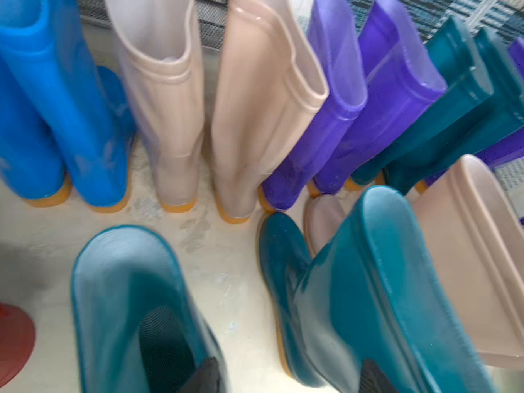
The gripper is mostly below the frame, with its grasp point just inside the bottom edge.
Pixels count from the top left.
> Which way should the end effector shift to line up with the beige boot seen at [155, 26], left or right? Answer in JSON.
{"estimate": "left"}
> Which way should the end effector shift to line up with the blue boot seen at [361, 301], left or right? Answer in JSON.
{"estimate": "right"}
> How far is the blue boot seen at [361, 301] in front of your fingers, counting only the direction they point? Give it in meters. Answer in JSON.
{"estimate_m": 0.081}
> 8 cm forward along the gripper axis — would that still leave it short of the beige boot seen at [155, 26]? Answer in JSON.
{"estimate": true}
